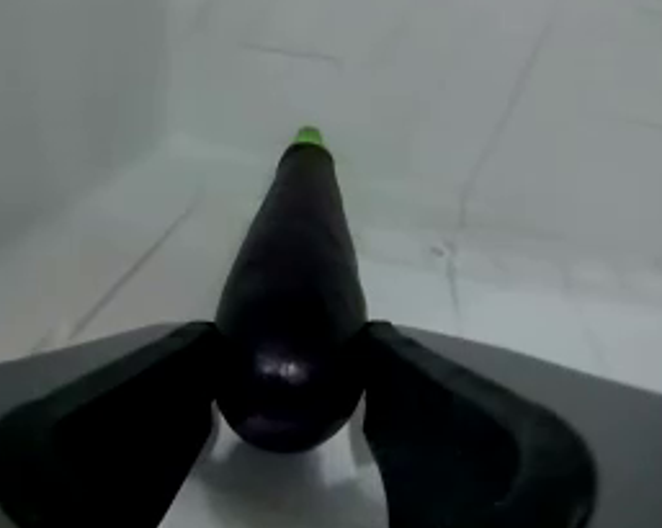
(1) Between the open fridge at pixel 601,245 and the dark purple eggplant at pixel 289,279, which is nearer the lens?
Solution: dark purple eggplant
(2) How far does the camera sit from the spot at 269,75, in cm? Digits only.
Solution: 18
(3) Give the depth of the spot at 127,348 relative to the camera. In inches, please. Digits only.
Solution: 3
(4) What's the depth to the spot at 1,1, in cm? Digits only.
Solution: 8
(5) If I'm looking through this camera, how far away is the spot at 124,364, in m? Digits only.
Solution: 0.08
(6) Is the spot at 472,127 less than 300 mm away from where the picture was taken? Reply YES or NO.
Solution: YES
